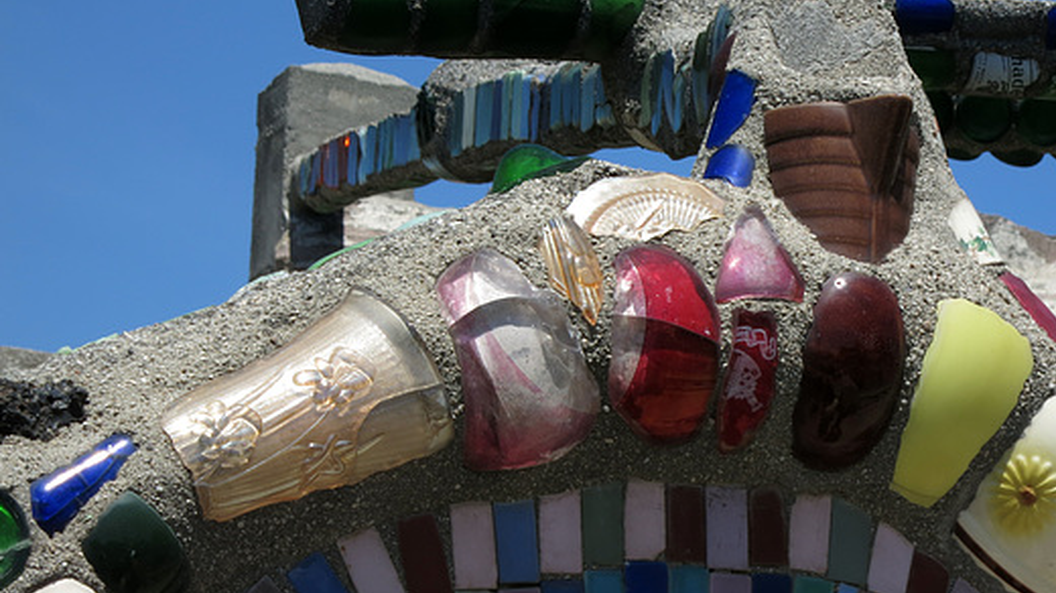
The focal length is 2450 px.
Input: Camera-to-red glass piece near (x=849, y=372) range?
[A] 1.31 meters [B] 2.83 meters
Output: [A]
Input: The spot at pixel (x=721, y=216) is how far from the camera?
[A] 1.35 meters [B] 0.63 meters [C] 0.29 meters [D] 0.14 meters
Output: [A]
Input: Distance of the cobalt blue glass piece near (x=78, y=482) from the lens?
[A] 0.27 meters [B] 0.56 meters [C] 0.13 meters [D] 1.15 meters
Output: [D]
